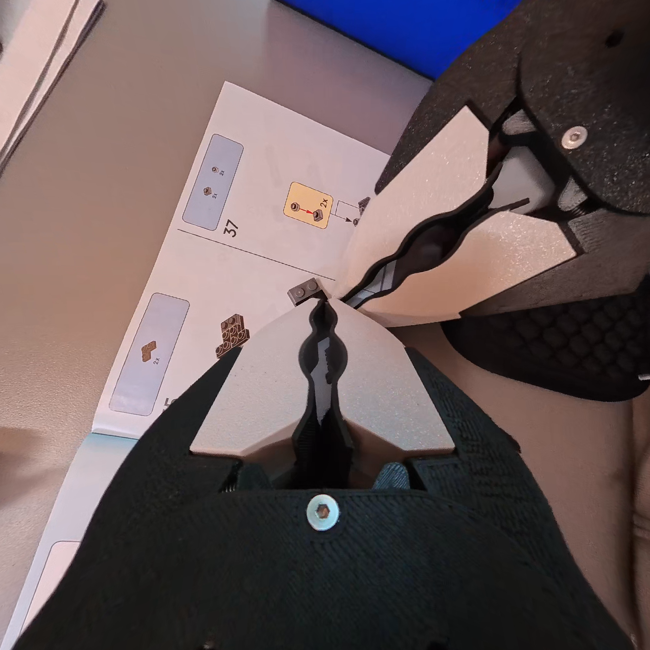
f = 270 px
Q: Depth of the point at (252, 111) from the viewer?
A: 16.0 cm
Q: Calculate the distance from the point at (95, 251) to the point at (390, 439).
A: 15.2 cm
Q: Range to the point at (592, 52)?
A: 7.6 cm
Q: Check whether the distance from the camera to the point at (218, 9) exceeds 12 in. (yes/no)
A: no
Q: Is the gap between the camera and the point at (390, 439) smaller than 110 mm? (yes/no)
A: yes
